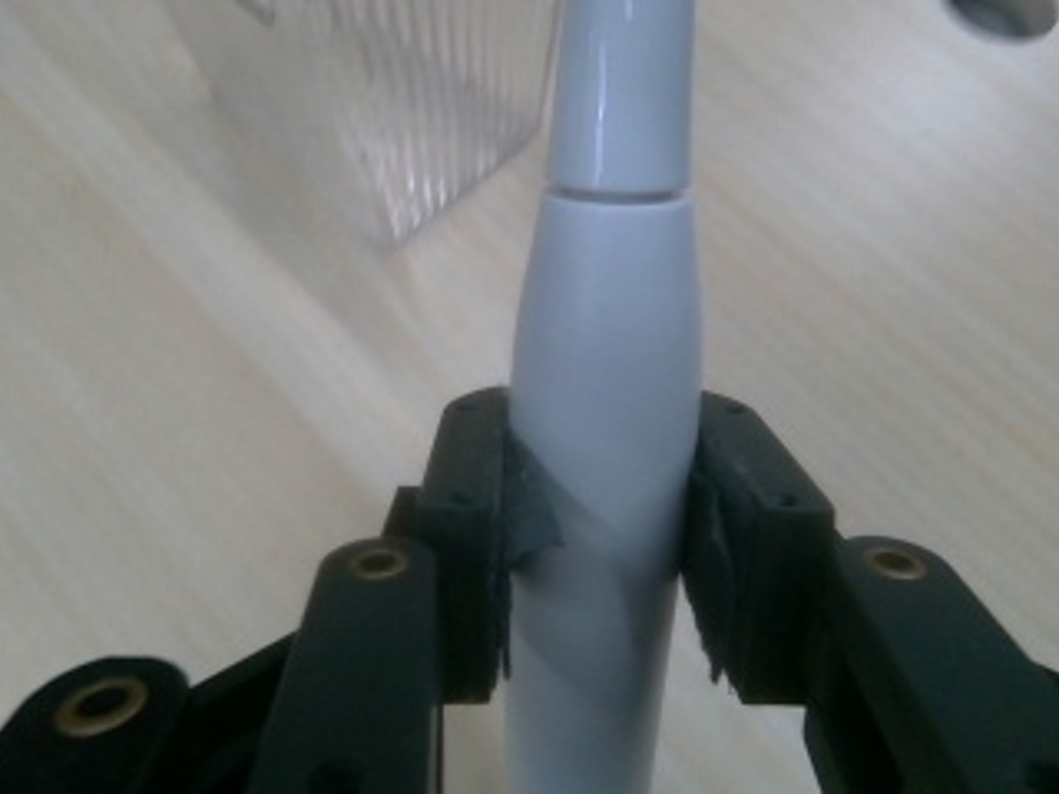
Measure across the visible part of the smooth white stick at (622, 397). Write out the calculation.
Actual size ≈ 2.3 cm
Edge pixels: (511, 396), (696, 398)
Apparent size = sqrt((696 - 511)^2 + (398 - 396)^2) = 185 px
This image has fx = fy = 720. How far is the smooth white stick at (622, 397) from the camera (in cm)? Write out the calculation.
Distance from the camera = focal length * actual size / apparent size = 720 * 2.3 / 185 = 9.0 cm
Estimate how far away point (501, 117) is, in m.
0.234
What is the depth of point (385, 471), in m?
0.222
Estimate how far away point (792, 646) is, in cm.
7.6
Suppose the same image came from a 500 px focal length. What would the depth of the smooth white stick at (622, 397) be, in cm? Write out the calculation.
Distance from the camera = focal length * actual size / apparent size = 500 * 2.3 / 185 = 6.2 cm
